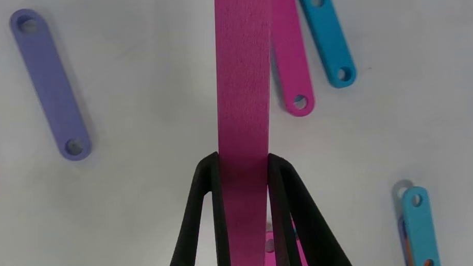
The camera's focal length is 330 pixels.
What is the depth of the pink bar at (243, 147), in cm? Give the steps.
Physical size ≈ 1.7 cm
Edges: (219, 147), (267, 147)
Size in pixels = 267 - 219 = 48 px
Depth = focal length · physical size / size in pixels = 330 · 1.7 / 48 = 11.7 cm
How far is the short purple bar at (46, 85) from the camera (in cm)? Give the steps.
Physical size ≈ 1.9 cm
Edges: (35, 90), (67, 78)
Size in pixels = √((67 - 35)² + (90 - 78)²) = 34 px
Depth = focal length · physical size / size in pixels = 330 · 1.9 / 34 = 18.4 cm
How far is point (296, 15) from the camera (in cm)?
20.8
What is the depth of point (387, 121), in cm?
23.7
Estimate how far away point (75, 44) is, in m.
0.197
